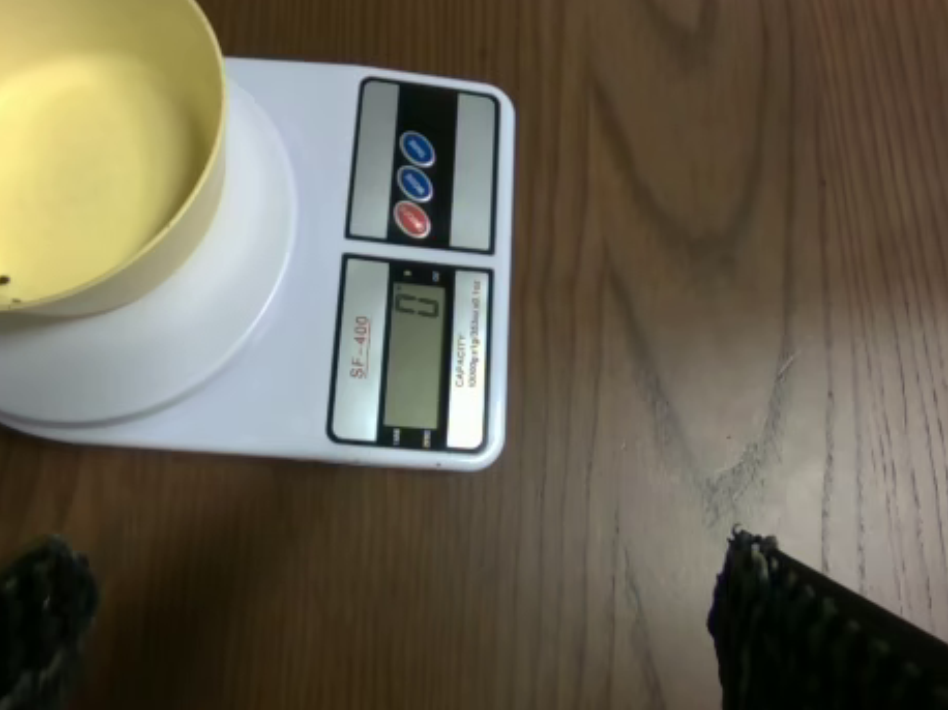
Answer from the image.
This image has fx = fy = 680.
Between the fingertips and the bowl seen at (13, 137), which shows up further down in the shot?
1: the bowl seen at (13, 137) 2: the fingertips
2: the fingertips
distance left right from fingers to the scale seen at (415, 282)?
3 mm to the right
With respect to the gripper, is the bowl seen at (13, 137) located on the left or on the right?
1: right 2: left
2: left
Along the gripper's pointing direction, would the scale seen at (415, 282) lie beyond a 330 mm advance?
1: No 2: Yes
1: No
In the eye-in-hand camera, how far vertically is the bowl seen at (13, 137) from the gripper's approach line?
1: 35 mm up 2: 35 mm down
1: 35 mm up
